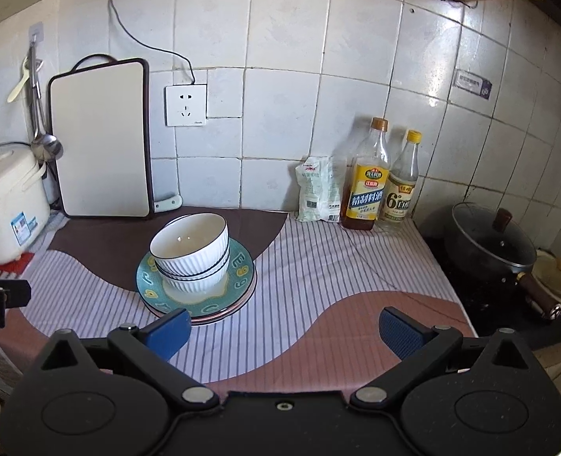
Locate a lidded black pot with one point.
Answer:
(489, 242)

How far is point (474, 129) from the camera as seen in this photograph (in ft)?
1.821

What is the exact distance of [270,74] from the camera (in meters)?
0.518

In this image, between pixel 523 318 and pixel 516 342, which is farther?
pixel 523 318

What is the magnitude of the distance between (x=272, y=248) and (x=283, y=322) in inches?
7.04

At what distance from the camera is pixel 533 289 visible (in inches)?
14.06

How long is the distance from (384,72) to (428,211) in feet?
1.232

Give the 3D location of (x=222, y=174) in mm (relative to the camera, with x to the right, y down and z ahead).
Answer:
(-132, -123, 651)

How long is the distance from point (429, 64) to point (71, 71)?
2.528ft

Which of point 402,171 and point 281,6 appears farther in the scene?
point 402,171

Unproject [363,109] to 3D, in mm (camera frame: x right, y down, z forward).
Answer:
(170, -248, 556)

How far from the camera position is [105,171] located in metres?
0.581

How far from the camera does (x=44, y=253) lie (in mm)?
512

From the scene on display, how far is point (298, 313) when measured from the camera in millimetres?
461

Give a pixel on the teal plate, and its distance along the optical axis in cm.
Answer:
(245, 274), 47.7 cm

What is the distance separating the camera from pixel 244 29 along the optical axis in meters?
0.461

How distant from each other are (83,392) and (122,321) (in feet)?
1.450

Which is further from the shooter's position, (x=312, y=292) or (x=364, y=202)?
(x=364, y=202)

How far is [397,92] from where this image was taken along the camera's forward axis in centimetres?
52.7
